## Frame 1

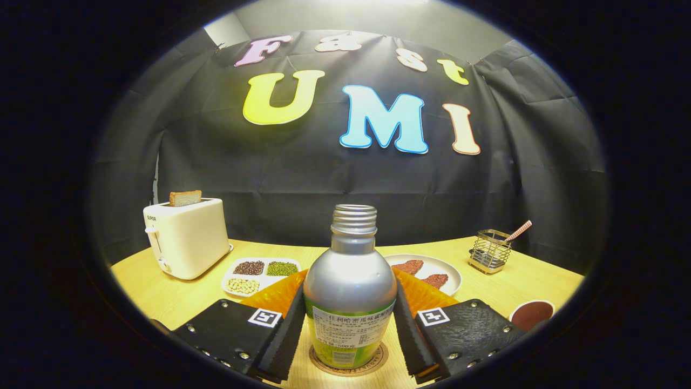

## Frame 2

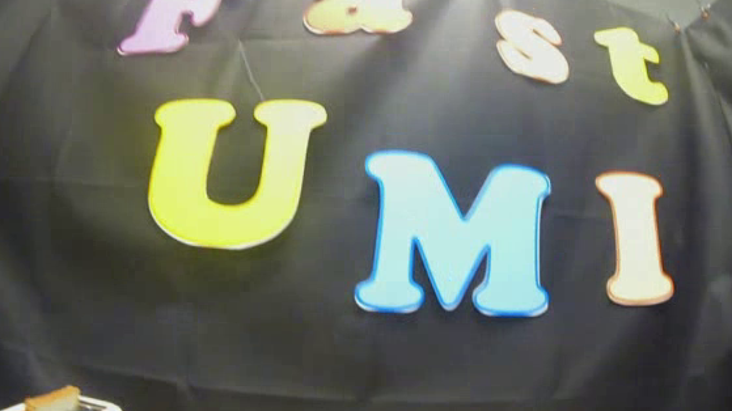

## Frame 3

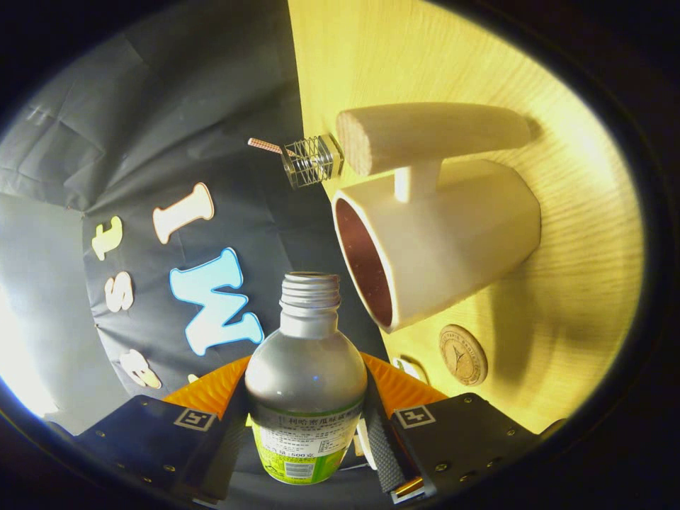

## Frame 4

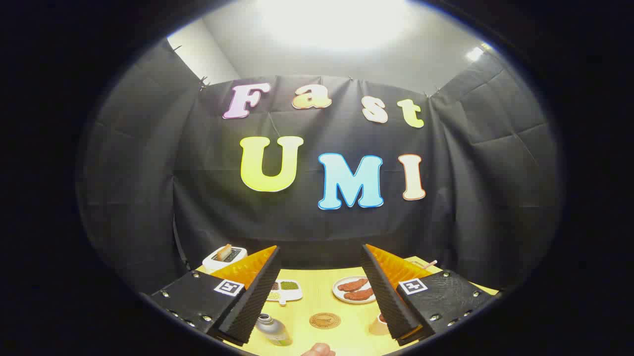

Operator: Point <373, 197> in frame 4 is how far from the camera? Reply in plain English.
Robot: The depth of point <373, 197> in frame 4 is 0.778 metres.
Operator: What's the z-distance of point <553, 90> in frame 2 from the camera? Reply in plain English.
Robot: The camera is separated from point <553, 90> in frame 2 by 0.772 metres.
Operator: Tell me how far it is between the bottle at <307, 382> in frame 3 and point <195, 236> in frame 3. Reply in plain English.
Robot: Measured in 3D, the distance from the bottle at <307, 382> in frame 3 to point <195, 236> in frame 3 is 0.775 metres.
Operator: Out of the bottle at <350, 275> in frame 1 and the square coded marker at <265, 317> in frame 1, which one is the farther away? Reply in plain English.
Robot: Of the bottle at <350, 275> in frame 1 and the square coded marker at <265, 317> in frame 1, the more remote from the camera is the bottle.
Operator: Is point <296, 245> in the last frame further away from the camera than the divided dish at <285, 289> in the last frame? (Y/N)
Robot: Y
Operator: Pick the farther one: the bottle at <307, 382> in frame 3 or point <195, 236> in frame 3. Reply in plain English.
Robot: Measured from the camera, the farther of the bottle at <307, 382> in frame 3 and point <195, 236> in frame 3 is point <195, 236> in frame 3.
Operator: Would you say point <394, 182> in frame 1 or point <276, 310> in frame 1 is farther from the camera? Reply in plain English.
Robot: Comparing how far point <394, 182> in frame 1 and point <276, 310> in frame 1 are from the camera, the farther is point <394, 182> in frame 1.
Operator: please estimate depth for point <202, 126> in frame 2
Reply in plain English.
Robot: Seen from the camera, point <202, 126> in frame 2 lies at a depth of 0.693 metres.
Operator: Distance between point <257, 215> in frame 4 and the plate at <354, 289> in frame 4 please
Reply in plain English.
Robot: Point <257, 215> in frame 4 and the plate at <354, 289> in frame 4 are 0.560 metres apart.
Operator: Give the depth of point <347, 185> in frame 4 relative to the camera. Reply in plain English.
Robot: Point <347, 185> in frame 4 sits 0.767 metres from the camera.
